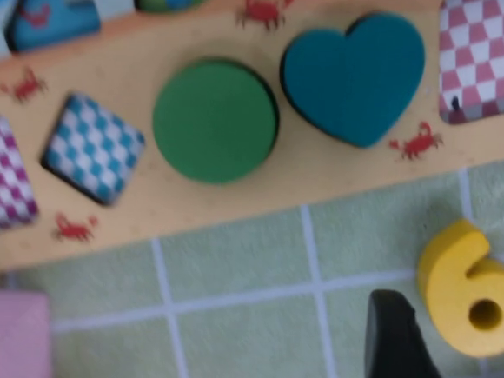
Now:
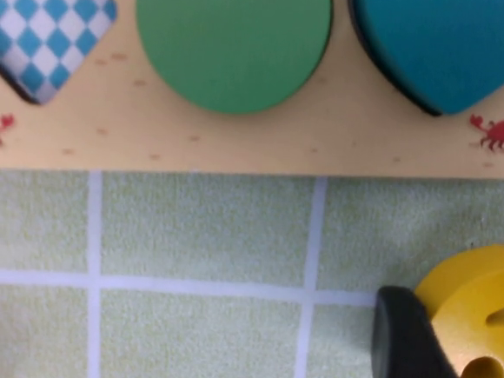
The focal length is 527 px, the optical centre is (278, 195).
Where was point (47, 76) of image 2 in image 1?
[112, 187]
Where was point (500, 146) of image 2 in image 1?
[417, 155]
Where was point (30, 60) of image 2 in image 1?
[100, 180]
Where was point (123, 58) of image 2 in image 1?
[154, 163]
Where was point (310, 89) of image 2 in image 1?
[277, 152]
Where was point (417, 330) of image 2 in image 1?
on the gripper
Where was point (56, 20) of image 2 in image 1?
[109, 152]
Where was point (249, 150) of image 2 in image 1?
[249, 201]
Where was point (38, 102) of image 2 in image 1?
[110, 204]
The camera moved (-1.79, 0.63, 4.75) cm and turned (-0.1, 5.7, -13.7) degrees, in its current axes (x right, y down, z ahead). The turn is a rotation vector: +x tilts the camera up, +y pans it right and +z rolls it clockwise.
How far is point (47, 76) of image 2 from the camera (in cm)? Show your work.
Same point in image 1: (112, 187)
Lens distortion: small
With the camera's turn undone = (112, 187) rotated by (0.1, -5.7, 13.7) degrees = (60, 139)
Disparity in y = 139 - 76 = 63 px
Pixels from centre = 139 - 195 = -56 px
Depth = (focal length * move down - pixels from centre * move ahead) / disparity = (527 * 0.63 - (-56) * 4.75) / 63 = (332.01 - (-266)) / 63 = 598.01 / 63 = 9.5 cm
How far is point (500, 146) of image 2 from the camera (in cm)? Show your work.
Same point in image 1: (417, 155)
Lens distortion: small
With the camera's turn undone = (417, 155) rotated by (0.1, -5.7, 13.7) degrees = (368, 182)
Disparity in x = 368 - 500 = -132 px
Pixels from centre = 368 - 278 = 90 px
Depth = (focal length * move right - pixels from centre * move ahead) / disparity = (527 * (-1.79) - 90 * 4.75) / (-132) = (-943.33 - 427.5) / (-132) = -1370.83 / (-132) = 10.4 cm
